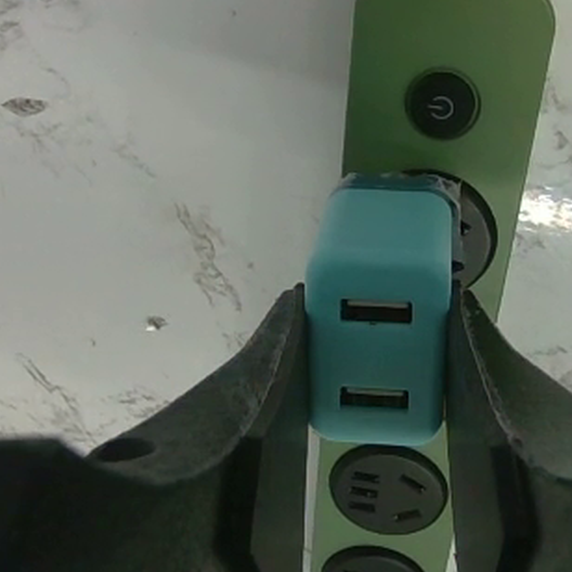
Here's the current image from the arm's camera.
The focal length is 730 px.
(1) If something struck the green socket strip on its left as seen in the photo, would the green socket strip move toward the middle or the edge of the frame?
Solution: The edge
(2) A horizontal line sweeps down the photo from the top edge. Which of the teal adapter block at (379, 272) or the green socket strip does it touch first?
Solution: The green socket strip
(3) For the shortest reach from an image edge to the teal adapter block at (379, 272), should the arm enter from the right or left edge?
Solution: Right
